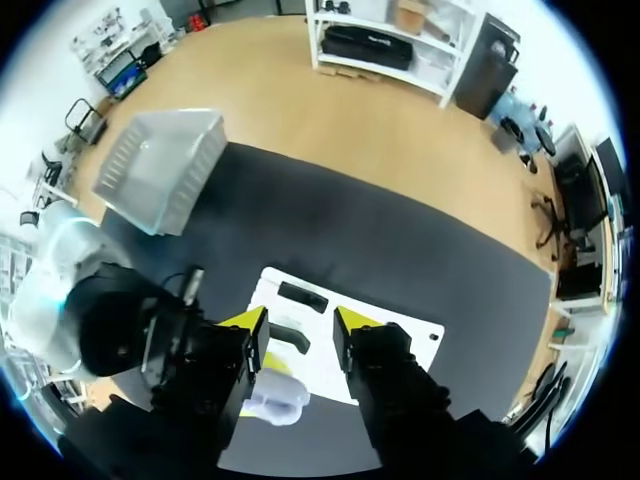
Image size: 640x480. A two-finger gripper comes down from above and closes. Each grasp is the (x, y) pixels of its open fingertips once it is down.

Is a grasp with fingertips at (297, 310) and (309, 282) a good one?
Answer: Yes

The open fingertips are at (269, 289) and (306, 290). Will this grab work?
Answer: No

